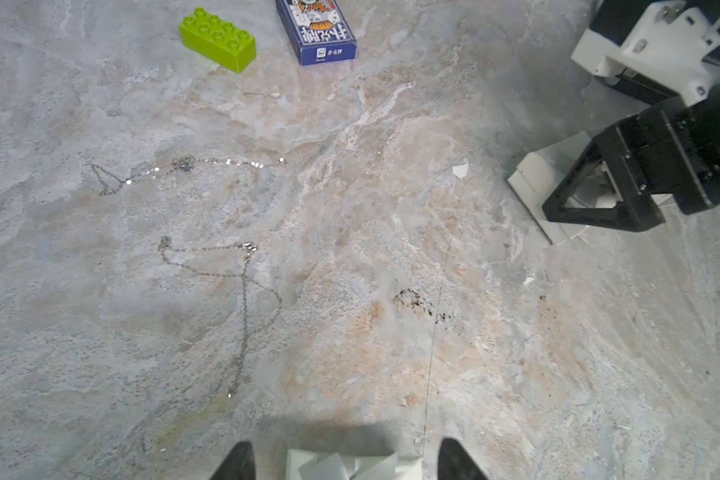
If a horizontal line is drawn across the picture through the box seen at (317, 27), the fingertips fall below it.
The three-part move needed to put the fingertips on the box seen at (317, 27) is 29mm left, 131mm up and 345mm forward.
